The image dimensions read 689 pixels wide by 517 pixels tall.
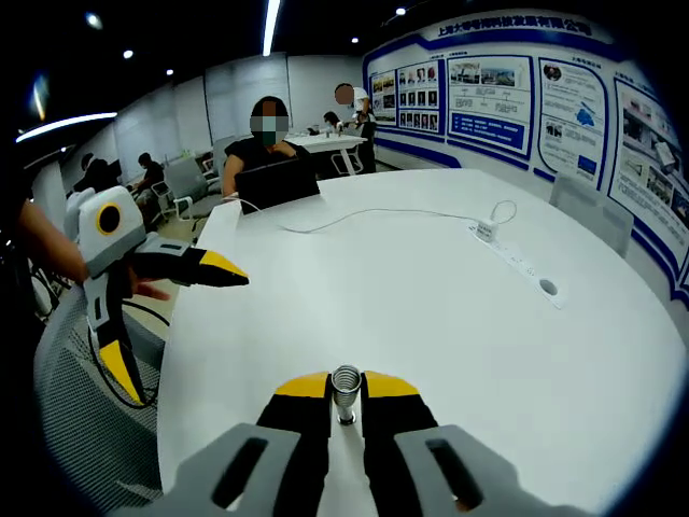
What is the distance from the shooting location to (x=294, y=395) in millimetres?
77

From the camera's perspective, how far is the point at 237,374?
208 millimetres

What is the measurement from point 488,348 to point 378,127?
14.679ft

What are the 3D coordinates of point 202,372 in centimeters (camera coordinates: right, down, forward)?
(-17.0, 12.3, 20.5)

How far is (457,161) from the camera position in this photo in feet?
7.626

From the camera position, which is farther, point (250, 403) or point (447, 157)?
point (447, 157)

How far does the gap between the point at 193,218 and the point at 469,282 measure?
2161mm

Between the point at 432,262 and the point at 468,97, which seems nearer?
the point at 432,262

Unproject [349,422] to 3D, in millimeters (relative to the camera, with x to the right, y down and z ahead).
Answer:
(1, 138, 167)

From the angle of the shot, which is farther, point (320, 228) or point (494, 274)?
point (320, 228)

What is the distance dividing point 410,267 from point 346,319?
5.39 inches

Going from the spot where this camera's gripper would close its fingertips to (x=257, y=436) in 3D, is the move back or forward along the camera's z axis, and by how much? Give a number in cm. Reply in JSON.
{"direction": "back", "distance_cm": 7.7}

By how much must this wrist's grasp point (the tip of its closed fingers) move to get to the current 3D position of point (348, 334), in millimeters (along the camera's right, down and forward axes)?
(-4, 15, 125)

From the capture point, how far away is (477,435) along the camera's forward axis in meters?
0.139

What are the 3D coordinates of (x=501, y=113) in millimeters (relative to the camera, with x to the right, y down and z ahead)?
(1478, -1488, 1436)

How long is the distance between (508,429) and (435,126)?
10.408ft

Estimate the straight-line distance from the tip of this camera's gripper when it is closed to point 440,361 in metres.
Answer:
0.133

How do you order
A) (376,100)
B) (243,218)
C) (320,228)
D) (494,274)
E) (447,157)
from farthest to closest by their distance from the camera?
(376,100) > (447,157) > (243,218) > (320,228) > (494,274)

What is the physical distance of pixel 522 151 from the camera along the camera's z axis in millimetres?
1420

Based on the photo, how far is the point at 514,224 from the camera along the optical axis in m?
0.454

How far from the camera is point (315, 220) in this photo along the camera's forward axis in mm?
489

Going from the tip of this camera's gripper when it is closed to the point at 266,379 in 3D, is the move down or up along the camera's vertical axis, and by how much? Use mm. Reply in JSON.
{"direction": "down", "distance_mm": 55}

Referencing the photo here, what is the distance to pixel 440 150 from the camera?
250.2cm

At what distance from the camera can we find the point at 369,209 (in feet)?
1.712

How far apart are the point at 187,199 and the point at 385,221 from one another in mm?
1884

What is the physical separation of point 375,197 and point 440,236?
9.32 inches

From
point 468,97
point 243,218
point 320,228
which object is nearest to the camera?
point 320,228
